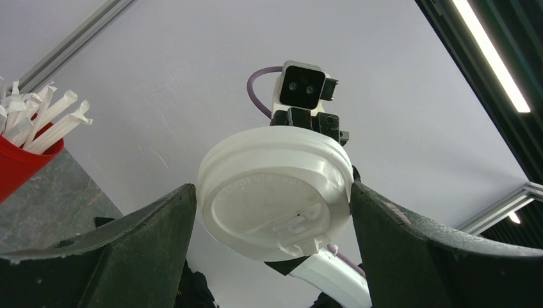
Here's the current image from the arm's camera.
[request] Is the separation between the white lid at (276,174) and the tool tip below 1 centimeter? Answer in JSON.
[reply] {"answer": false}
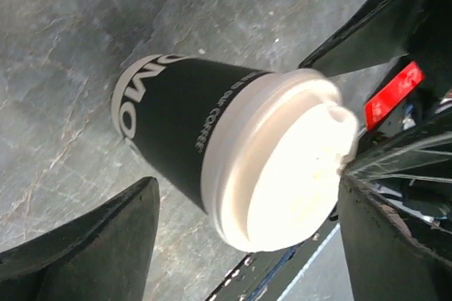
[request] Is the separation between the white lid at (281,149) and the tool tip below 3.4 centimeters? Answer in JSON.
[reply] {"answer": true}
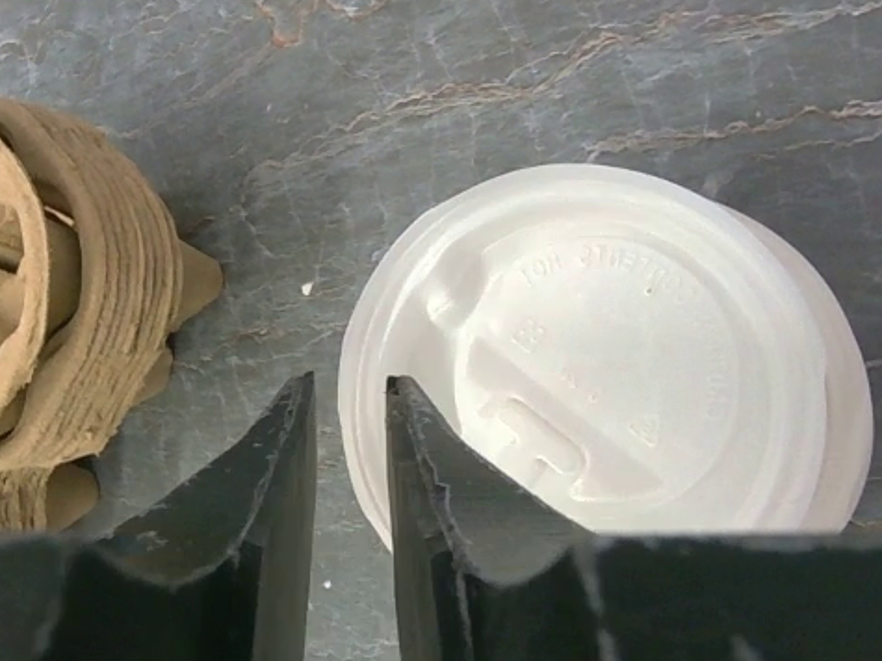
[request] Is the separation between the white lid at (583,307) and the tool tip below 7 centimeters? Answer in JSON.
[reply] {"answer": true}
